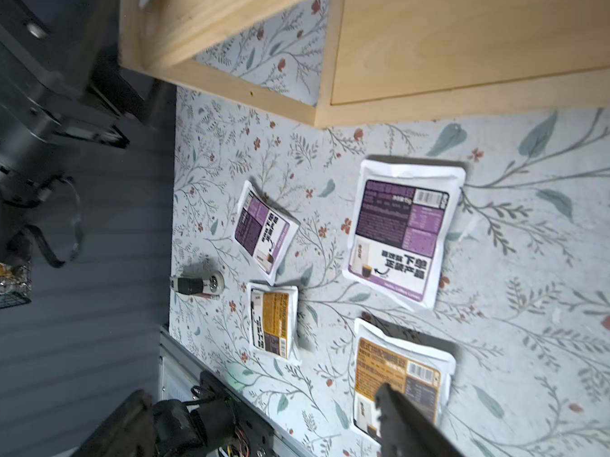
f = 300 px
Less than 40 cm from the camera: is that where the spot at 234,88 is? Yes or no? Yes
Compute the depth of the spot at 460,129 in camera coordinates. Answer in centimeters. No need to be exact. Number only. 28
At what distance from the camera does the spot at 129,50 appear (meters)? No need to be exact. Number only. 0.20
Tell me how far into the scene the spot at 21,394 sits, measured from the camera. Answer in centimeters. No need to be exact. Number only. 50
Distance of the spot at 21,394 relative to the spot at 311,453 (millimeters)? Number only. 548
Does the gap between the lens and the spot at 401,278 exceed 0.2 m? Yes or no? Yes
